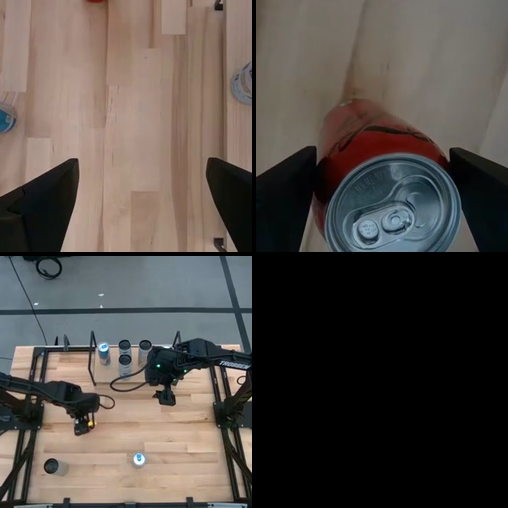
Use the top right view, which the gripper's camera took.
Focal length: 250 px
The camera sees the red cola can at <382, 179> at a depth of 9 cm.
